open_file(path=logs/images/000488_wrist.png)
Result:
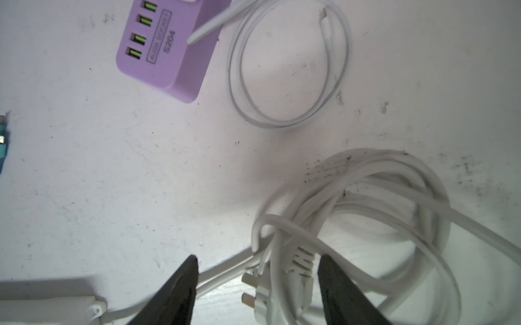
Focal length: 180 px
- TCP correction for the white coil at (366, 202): 8 centimeters right / 0 centimeters up.
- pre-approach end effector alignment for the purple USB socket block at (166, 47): 6 centimeters left / 10 centimeters up.
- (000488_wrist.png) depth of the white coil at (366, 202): 13 centimeters.
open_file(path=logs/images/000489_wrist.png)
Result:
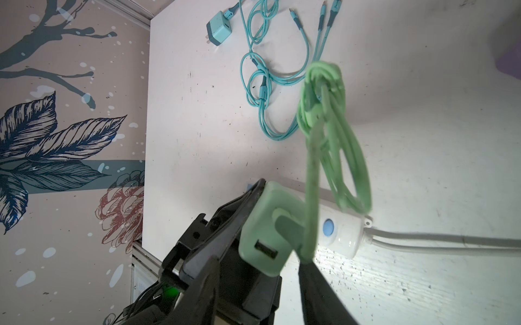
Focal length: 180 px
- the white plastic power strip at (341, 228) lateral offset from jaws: 10 centimeters right.
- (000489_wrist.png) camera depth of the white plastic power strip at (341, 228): 23 centimeters.
